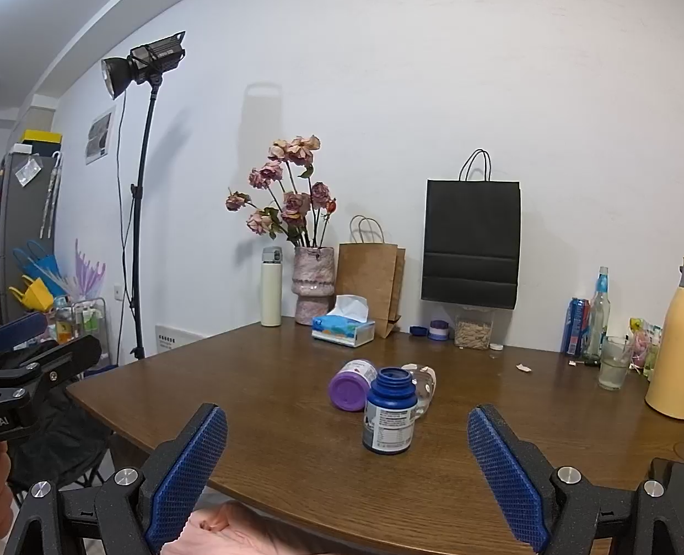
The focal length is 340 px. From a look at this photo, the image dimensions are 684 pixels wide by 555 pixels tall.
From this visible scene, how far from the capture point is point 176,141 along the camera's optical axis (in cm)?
137.1

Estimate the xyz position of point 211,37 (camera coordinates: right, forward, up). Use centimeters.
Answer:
(-63.8, 128.0, 121.2)

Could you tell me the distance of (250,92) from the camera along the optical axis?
119.8 cm

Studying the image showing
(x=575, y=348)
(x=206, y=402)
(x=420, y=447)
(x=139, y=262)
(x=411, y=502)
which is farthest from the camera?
(x=139, y=262)

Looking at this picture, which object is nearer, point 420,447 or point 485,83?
point 420,447

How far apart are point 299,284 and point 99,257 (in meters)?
1.506

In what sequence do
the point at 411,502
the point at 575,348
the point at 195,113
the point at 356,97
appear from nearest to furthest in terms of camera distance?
1. the point at 411,502
2. the point at 575,348
3. the point at 356,97
4. the point at 195,113

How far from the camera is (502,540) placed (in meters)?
0.209

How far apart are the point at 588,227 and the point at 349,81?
900mm

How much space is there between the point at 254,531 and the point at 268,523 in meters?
0.029

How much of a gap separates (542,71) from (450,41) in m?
0.318

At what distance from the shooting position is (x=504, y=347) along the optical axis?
2.851 ft

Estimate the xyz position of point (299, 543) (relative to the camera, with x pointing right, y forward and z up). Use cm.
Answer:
(-6.0, 35.4, -35.9)

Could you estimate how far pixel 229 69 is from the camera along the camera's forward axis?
4.068 ft

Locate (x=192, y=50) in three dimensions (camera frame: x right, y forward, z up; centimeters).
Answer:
(-76.4, 133.4, 119.4)

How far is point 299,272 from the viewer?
3.348ft

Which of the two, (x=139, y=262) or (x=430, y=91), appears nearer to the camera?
(x=430, y=91)

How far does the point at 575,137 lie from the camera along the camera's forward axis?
78.0cm

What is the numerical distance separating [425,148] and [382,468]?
0.897 metres

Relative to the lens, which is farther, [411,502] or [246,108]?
[246,108]

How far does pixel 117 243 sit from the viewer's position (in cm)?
158.5

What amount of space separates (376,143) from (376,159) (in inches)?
2.08

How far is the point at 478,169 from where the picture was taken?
2.977 feet
